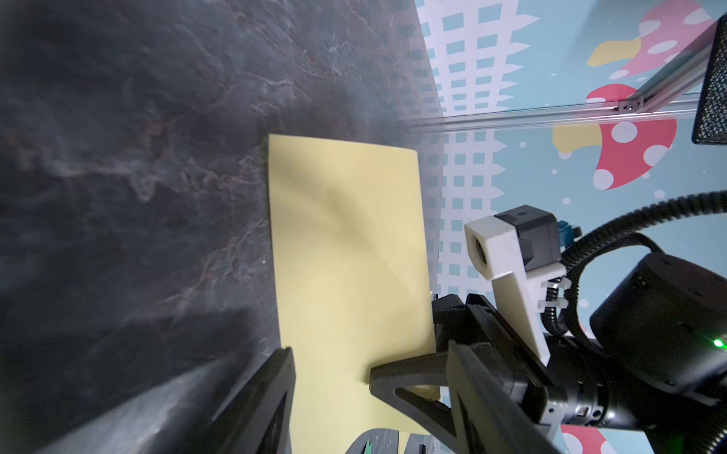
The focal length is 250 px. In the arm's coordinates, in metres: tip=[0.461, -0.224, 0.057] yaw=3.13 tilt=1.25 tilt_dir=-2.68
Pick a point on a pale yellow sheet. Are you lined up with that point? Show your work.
Pale yellow sheet: pixel (357, 216)
Spot straight below the gripper: (282, 345)
Offset right in the image: about 0.027 m
Offset up in the image: about 0.051 m
Image right, in the arm's axes = (cos(yaw), sin(yaw)) = (cos(3.13), sin(3.13)) = (-1.000, 0.012)
Image up, in the arm's axes = (-sin(yaw), cos(yaw)) = (-0.012, -1.000)
Move = offset right * image right + offset up * image up = 0.027 * (-1.000, 0.012) + 0.051 * (-0.012, -1.000) = (-0.028, -0.051) m
Goal = tip + move = (0.461, -0.224) + (-0.028, -0.051) = (0.433, -0.275) m
Length of the move = sqrt((-0.028)^2 + (-0.051)^2) = 0.058 m
Lined up (within 0.02 m)? 0.058 >= 0.02, so no
